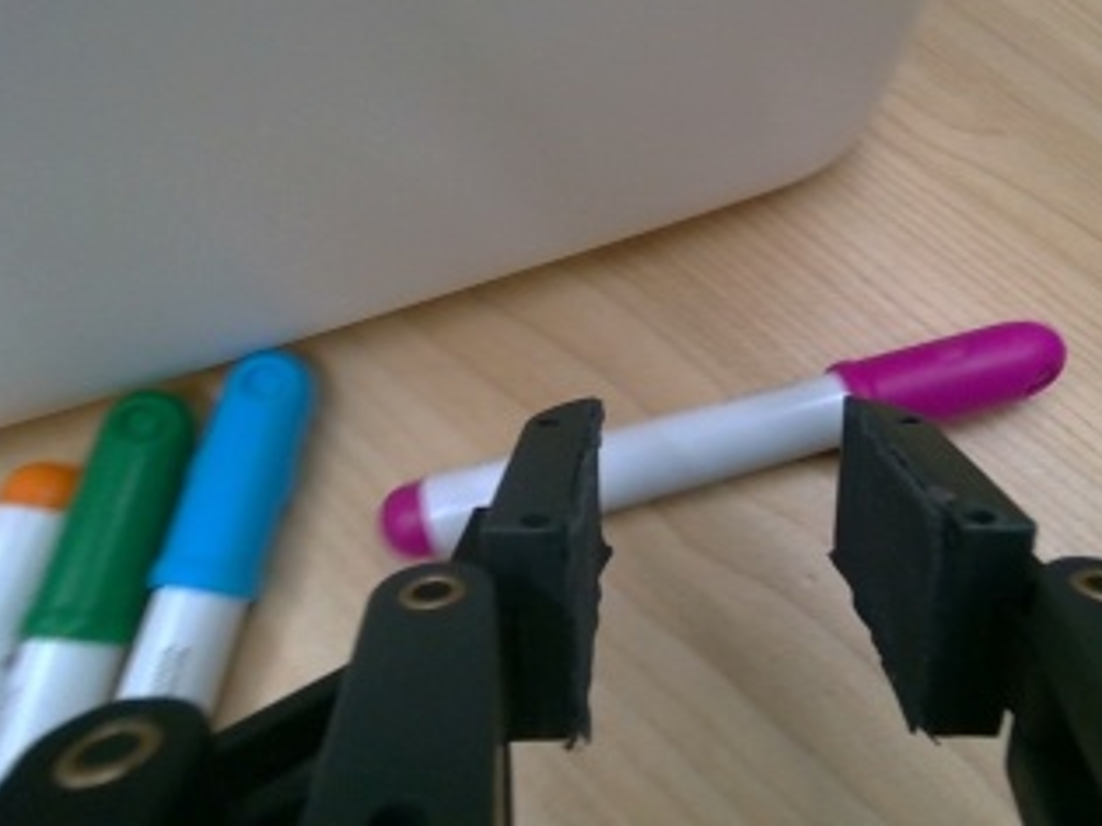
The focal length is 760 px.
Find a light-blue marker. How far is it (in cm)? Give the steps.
Position in the image: (208, 572)
Edges: (176, 514), (268, 549)
Size in the image = √((268 − 176)² + (549 − 514)²) = 98 px
True size ≈ 1.7 cm
Depth = focal length × true size / size in the image = 760 × 1.7 / 98 = 13.2 cm
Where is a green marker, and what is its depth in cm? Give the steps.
Position in the image: (82, 617)
Edges: (39, 593), (133, 630)
Size in the image = √((133 − 39)² + (630 − 593)²) = 101 px
True size ≈ 1.6 cm
Depth = focal length × true size / size in the image = 760 × 1.6 / 101 = 12.0 cm
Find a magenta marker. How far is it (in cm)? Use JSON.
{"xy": [970, 372], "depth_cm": 15.0}
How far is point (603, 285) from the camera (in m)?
0.169
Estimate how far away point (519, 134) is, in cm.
12.0
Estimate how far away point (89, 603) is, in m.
0.130
